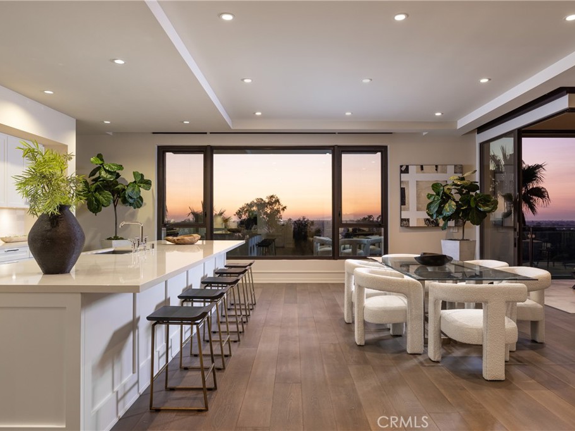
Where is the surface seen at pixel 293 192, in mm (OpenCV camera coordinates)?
(107, -439, 7643)

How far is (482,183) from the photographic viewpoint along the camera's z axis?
24.4 feet

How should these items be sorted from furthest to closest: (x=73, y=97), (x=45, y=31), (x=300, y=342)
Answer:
1. (x=73, y=97)
2. (x=300, y=342)
3. (x=45, y=31)

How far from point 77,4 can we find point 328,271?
19.0 feet

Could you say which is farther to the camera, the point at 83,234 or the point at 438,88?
the point at 438,88

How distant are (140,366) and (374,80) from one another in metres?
3.99

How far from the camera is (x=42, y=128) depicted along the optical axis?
5161mm

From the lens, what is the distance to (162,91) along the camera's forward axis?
15.5 feet

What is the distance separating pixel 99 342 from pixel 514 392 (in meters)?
2.67

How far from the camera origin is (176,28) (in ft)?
11.4

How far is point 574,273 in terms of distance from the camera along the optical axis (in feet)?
21.7

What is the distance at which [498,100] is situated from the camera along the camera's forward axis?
5.61 m

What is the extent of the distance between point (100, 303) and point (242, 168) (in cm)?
564

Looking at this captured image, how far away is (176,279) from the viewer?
3651mm

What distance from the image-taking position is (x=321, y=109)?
6.16 metres

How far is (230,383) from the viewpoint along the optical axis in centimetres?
289

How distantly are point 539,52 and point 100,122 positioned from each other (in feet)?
19.4

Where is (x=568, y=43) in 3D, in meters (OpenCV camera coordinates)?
(2.65, -1.62, 3.83)

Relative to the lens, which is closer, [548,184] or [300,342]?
[300,342]

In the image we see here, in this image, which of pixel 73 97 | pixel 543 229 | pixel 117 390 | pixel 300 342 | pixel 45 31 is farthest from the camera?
pixel 543 229

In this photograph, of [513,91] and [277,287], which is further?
[277,287]

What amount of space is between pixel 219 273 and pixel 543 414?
3163 millimetres

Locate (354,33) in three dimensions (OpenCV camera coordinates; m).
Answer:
(0.60, -1.63, 3.60)
